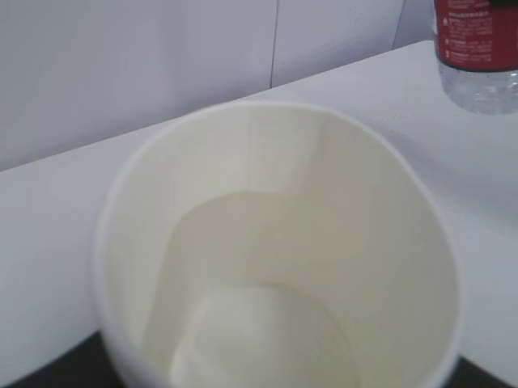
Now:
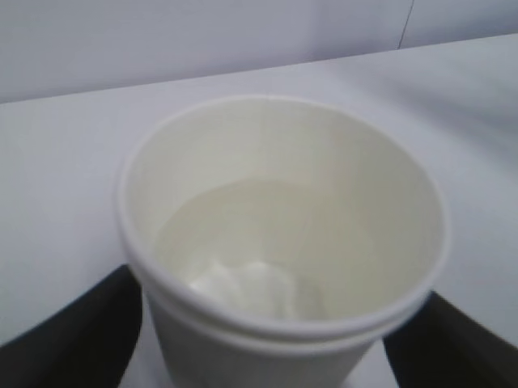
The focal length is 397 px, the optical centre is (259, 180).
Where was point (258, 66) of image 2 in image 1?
[130, 126]
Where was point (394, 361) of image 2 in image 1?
on the gripper
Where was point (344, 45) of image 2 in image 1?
[217, 92]
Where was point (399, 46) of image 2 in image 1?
[271, 85]
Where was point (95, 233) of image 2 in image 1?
out of view
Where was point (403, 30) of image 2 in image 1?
[272, 70]
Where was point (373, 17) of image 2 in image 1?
[240, 63]
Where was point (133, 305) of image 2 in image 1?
on the gripper
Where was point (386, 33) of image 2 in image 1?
[256, 75]
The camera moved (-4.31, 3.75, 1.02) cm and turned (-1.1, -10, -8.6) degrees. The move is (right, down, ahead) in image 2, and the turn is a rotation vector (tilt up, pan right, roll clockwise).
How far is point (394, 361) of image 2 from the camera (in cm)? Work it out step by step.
Same point in image 1: it moves with the camera, so can't triangulate
Estimated depth ~ 7.5 cm
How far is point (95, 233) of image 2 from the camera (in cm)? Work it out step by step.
Same point in image 1: out of view, so can't triangulate
Estimated depth ~ 18.8 cm
